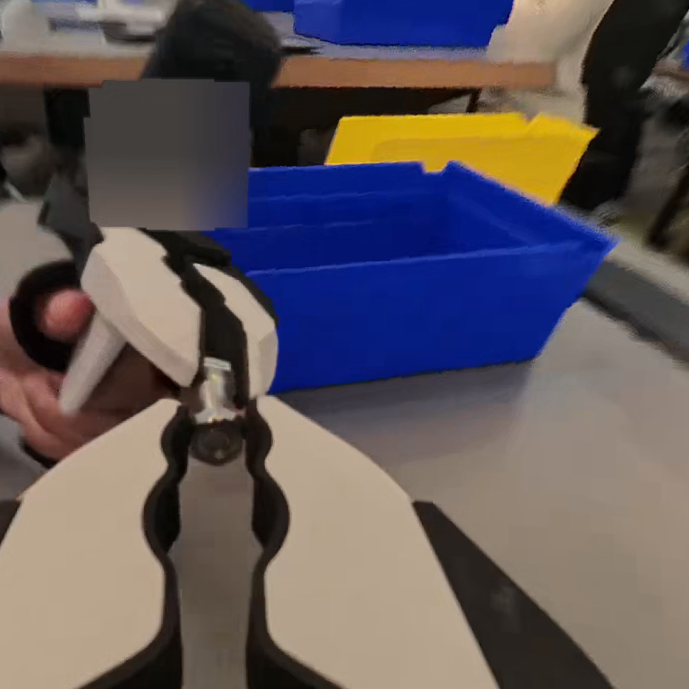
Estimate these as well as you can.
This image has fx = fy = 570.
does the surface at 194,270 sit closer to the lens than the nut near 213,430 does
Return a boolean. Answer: False
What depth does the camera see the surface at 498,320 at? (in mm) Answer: It's roughly 474 millimeters from the lens.
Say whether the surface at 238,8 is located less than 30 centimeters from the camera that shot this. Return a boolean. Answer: True
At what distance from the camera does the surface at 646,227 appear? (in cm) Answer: Looks like 313 centimeters.
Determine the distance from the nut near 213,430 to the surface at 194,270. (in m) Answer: I get 0.10 meters.
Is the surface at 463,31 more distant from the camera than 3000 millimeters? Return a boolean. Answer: False
